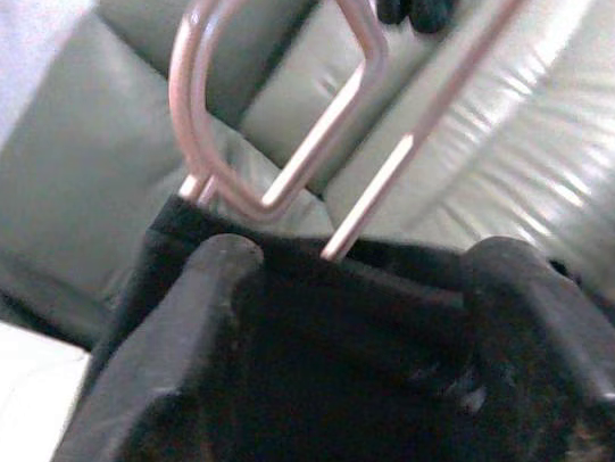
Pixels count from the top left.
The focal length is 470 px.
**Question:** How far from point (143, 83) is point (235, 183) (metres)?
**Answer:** Roughly 0.873 m in a straight line.

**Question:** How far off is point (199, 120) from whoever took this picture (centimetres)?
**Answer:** The camera is 13.9 cm from point (199, 120).

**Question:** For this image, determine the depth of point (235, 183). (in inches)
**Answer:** Close to 5.9 in.

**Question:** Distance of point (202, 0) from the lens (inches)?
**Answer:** Close to 5.1 in.

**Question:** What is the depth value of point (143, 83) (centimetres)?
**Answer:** It's 92.3 cm away.

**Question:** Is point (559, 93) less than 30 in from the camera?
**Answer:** yes

